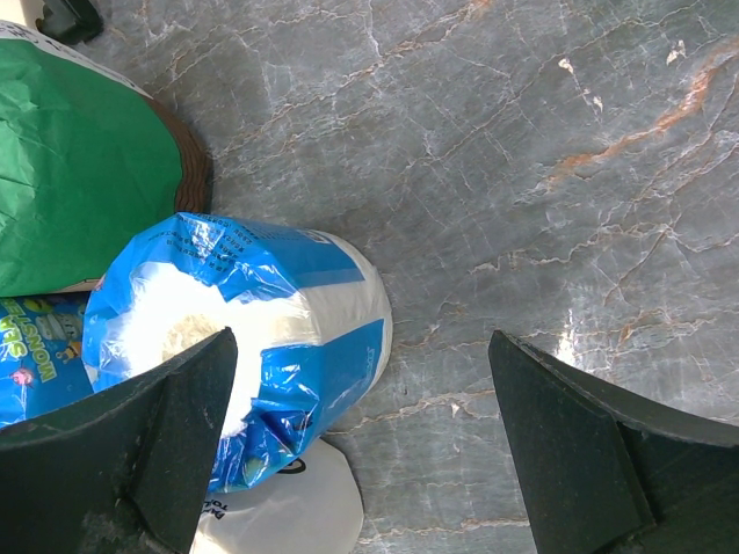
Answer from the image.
nearer the camera? the surface at 138,504 or the surface at 174,79
(A) the surface at 138,504
(B) the surface at 174,79
(A)
Looking at this photo, what's the depth of the surface at 529,290?
(A) 9.3 inches
(B) 4.6 inches
(C) 6.5 inches
(A)
Which object lies further away from the lens, the surface at 207,369 or the surface at 672,150?
(A) the surface at 207,369
(B) the surface at 672,150
(B)
From where the camera stands, is the surface at 436,169 or the surface at 21,239 closer?
(A) the surface at 436,169
(B) the surface at 21,239
(B)
I'd like to know the distance between the surface at 207,369 and the surface at 138,504.
(A) 1.7 inches
(B) 7.8 inches
(C) 4.6 inches
(D) 2.8 inches
(A)
